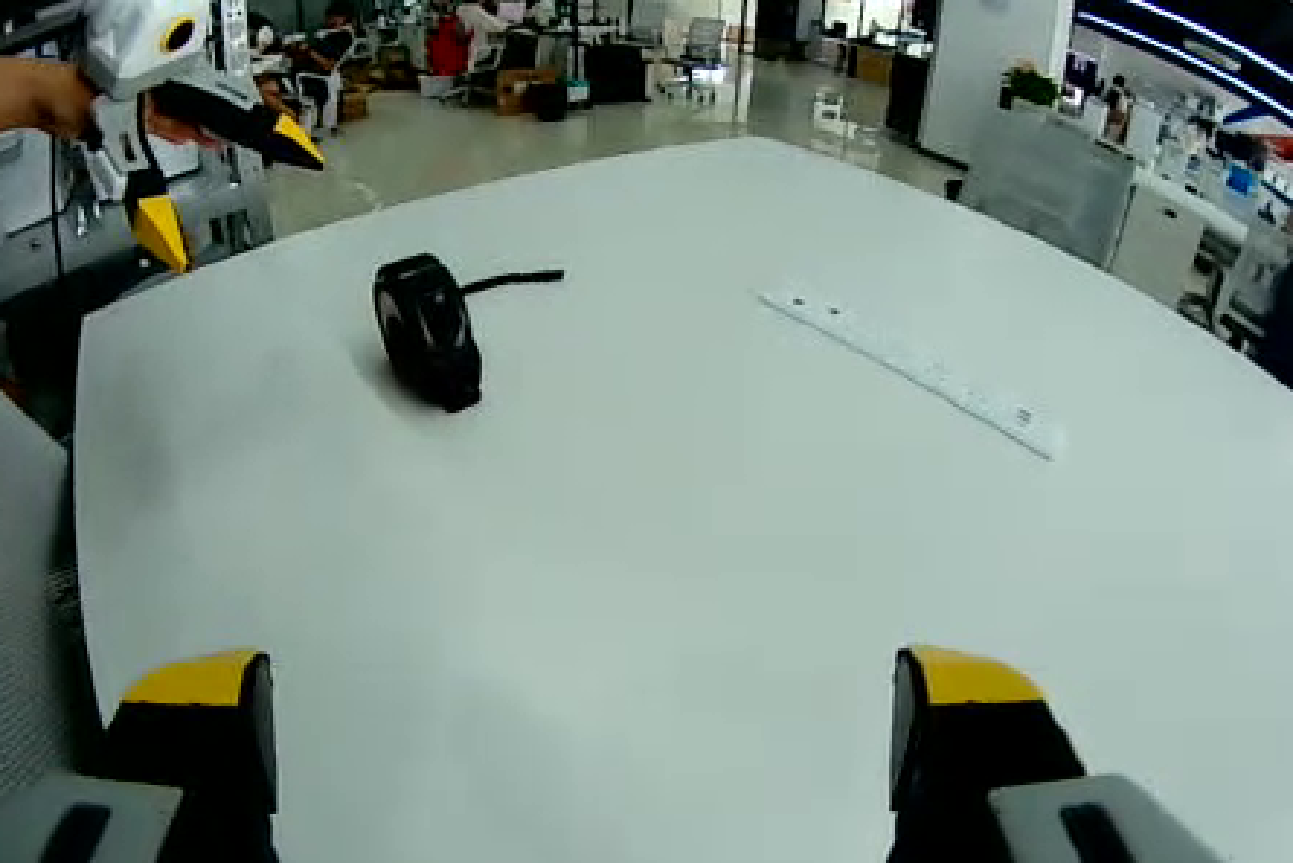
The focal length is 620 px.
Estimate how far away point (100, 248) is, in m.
0.841
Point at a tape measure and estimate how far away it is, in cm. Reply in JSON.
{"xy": [425, 329], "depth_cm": 37.7}
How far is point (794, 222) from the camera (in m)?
0.720
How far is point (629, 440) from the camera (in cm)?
38.1
